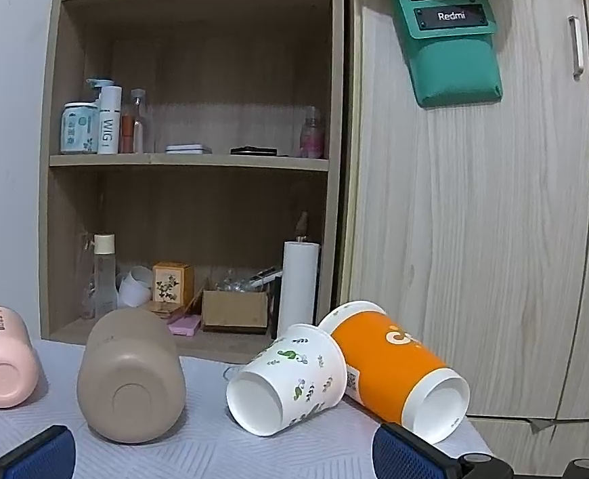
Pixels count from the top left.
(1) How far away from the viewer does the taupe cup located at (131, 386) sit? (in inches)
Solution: Depth: 12 in.
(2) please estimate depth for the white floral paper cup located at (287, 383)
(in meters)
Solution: Roughly 0.35 m.
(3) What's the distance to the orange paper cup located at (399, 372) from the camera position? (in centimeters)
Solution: The camera is 37 cm from the orange paper cup located at (399, 372).
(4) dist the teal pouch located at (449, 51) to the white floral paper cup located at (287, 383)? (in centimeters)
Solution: Looks like 54 cm.
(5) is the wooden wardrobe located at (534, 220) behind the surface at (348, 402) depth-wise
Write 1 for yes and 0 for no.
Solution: 1
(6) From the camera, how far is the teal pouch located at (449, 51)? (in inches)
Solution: Maybe 26 in.
